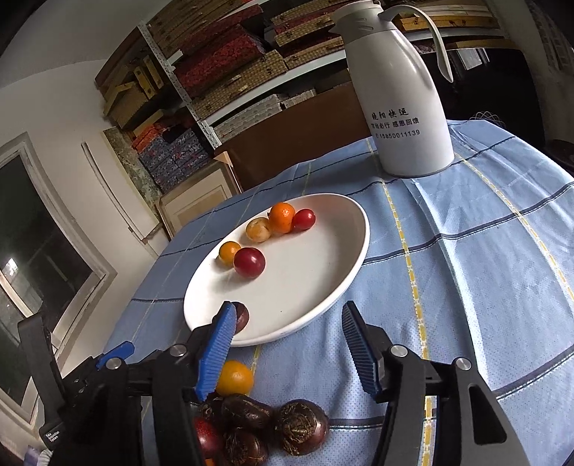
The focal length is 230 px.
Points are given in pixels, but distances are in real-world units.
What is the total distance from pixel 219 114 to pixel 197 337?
49.83 inches

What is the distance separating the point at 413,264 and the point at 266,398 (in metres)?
0.186

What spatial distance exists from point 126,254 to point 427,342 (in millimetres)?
1522

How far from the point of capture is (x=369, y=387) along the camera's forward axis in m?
0.066

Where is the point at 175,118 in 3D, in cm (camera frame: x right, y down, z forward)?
(-82.6, -86.3, 143.2)

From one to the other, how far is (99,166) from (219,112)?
0.853m

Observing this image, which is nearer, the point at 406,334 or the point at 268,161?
the point at 406,334

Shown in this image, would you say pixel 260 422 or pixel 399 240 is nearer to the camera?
pixel 260 422

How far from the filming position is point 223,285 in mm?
322

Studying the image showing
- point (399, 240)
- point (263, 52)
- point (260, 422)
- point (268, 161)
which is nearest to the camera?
point (260, 422)

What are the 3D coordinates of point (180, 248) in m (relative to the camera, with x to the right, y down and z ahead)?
(-0.287, 0.037, 0.574)

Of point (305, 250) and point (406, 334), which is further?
point (305, 250)

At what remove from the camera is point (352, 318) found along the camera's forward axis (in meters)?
0.098

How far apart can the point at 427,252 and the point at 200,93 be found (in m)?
1.250

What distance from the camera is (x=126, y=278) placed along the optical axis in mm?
1139

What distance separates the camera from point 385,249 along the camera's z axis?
23.7 cm

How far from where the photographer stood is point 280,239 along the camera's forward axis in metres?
0.347

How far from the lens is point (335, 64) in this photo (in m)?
0.941

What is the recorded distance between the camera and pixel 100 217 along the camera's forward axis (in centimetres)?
106.5

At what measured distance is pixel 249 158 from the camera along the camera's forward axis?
120.1 centimetres

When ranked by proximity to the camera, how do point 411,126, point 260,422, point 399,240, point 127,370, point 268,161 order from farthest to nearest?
1. point 268,161
2. point 411,126
3. point 399,240
4. point 260,422
5. point 127,370

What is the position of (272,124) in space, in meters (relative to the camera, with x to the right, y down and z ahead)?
(-0.075, -0.554, 1.091)

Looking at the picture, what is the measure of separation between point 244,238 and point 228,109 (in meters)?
0.993
